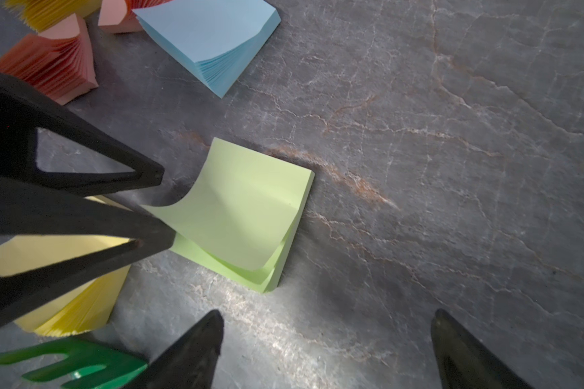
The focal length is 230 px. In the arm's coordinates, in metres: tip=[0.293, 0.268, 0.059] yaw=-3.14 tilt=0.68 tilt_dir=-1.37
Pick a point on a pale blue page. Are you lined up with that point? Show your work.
Pale blue page: at (205, 27)
Spot straight below the gripper: (337, 299)
Gap right in the image ≈ -0.097 m
Gap up in the image ≈ 0.179 m
Image right, in the arm's axes = (cos(yaw), sin(yaw)) = (cos(-3.14), sin(-3.14)) = (-1.000, -0.002)
Image up, in the arm's axes = (-sin(yaw), cos(yaw)) = (0.002, -1.000)
Move = gap right × image right + gap up × image up = -0.097 × (-1.000, -0.002) + 0.179 × (0.002, -1.000) = (0.097, -0.179) m
Goal = tip + move = (0.293, 0.268) + (0.097, -0.179) = (0.390, 0.089) m
Distance to move = √(0.097² + (-0.179)²) = 0.204 m
Lined up (within 0.02 m)? 0.204 ≥ 0.02, so no
